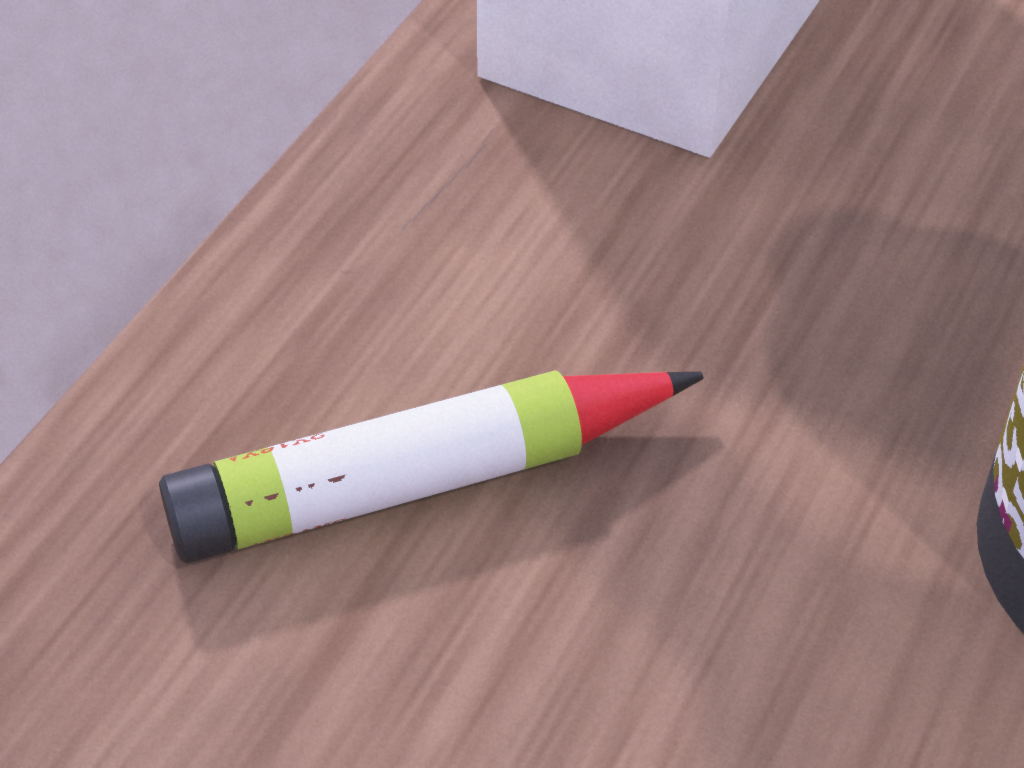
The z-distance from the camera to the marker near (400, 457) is 0.317 m.
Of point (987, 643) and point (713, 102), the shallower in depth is point (987, 643).
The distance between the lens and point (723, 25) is 0.363 m.
